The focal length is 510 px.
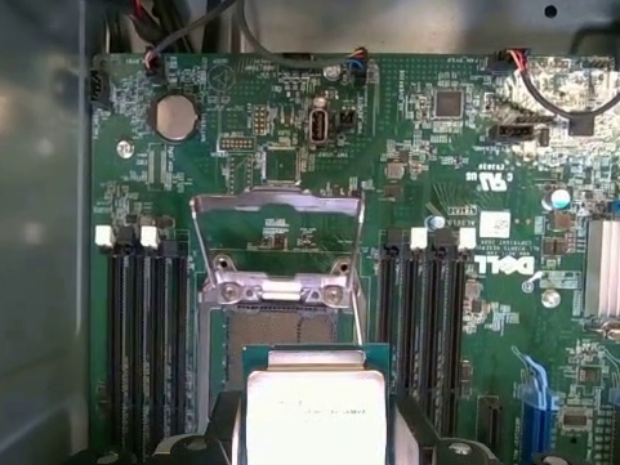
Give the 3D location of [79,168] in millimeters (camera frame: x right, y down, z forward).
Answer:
(-104, -29, 224)

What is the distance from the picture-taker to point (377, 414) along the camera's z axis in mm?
134

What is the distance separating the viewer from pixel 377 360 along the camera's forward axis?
14.6 centimetres

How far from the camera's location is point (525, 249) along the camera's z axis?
0.763ft

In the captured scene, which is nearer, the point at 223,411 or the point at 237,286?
the point at 223,411

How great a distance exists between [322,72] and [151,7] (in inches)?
3.59

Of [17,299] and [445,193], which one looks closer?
[17,299]

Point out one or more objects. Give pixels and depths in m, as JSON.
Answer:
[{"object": "green motherboard", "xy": [441, 180], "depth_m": 0.232}, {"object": "cpu cover", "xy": [280, 289], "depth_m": 0.225}]

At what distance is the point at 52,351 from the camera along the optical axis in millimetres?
200

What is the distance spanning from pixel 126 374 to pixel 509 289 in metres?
0.179

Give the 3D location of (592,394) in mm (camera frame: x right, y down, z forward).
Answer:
(127, 74, 233)

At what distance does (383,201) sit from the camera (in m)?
0.232

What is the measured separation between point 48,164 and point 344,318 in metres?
0.141

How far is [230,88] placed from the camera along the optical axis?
9.12 inches

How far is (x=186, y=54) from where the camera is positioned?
231 millimetres

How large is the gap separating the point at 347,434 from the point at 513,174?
0.493 feet

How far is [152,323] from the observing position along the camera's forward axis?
0.746 feet

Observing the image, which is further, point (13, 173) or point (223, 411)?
point (13, 173)
